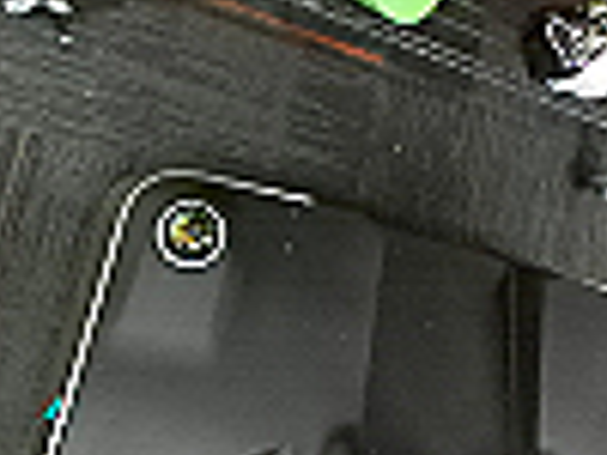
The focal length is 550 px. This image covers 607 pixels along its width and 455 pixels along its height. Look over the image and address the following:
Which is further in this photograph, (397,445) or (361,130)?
(361,130)

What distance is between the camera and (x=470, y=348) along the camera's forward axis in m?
0.546

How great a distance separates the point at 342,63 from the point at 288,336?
493 mm

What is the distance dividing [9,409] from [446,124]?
700 mm

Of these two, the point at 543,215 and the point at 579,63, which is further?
the point at 543,215

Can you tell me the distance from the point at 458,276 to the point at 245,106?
0.374m

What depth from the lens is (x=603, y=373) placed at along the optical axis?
21.63 inches

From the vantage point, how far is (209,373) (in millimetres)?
426

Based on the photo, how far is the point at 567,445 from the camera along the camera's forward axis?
514 millimetres

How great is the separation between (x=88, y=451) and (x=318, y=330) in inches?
7.55

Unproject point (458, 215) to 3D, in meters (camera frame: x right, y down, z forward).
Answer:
(0.245, -0.019, 0.842)

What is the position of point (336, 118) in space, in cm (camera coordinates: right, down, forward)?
(5.0, -15.9, 79.7)

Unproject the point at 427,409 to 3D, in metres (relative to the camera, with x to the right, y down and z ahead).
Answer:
(0.120, 0.176, 0.509)

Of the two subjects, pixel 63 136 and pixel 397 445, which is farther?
pixel 63 136

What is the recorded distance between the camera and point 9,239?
2.129 ft

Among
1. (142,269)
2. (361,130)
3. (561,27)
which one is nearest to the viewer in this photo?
(142,269)

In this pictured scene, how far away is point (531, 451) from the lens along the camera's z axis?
1.660 ft

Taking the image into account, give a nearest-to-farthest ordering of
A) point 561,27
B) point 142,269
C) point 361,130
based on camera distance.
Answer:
point 142,269, point 561,27, point 361,130

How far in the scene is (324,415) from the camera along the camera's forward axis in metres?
0.446

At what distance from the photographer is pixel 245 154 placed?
748 millimetres

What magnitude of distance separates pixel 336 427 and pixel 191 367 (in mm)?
130

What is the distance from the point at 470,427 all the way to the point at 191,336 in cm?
28.9

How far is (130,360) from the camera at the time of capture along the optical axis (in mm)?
411
